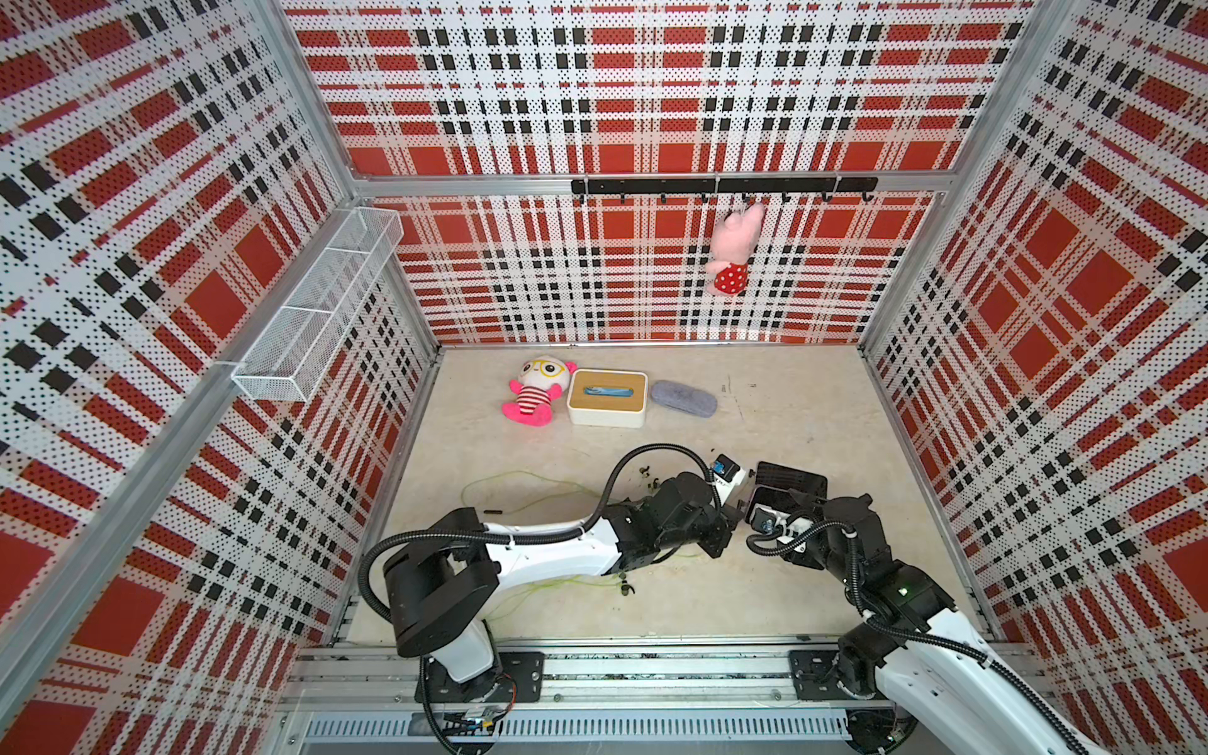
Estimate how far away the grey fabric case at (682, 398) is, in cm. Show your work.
True size ≈ 16.3 cm
Endpoints: (649, 389), (716, 406)
Apparent size = sqrt((716 - 649)^2 + (406 - 389)^2) = 69 px
Focal length ≈ 460 px
Distance = focal length * true size / apparent size = 460 * 16.3 / 69 = 108.7 cm
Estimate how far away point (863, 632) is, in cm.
67.4
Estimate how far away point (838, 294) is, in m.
1.161
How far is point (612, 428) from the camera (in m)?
1.070
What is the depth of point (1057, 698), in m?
0.728
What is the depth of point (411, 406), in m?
1.173
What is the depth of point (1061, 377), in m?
0.713
